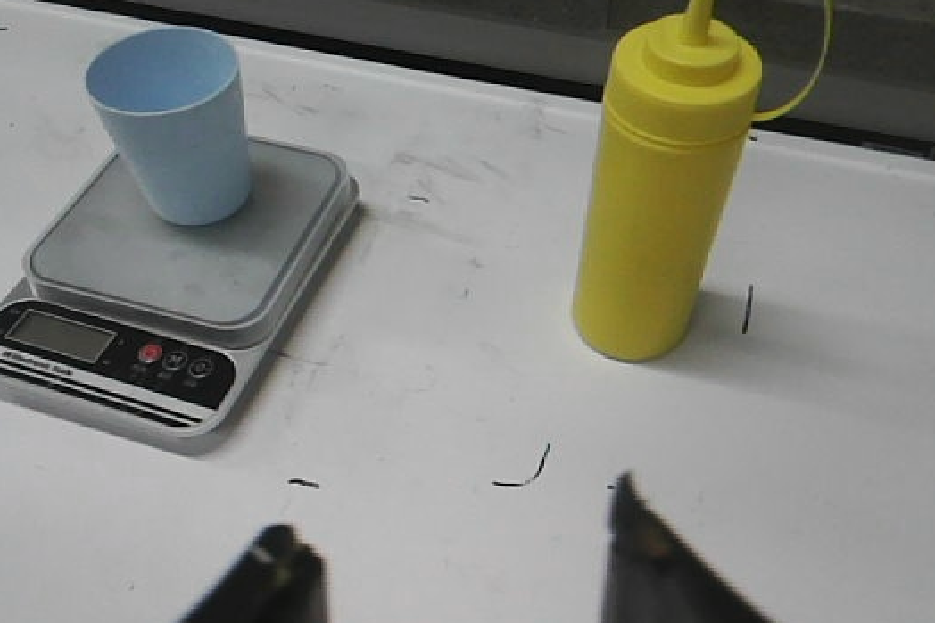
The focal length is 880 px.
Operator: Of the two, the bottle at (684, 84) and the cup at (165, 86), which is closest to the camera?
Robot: The bottle is closer to the camera.
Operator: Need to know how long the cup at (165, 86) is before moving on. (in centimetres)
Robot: That's around 9.9 centimetres.
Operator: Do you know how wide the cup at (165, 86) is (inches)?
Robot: About 2.5 inches, judging by the image.
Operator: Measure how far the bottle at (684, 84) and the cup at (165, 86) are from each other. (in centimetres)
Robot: 27.0 centimetres or so.
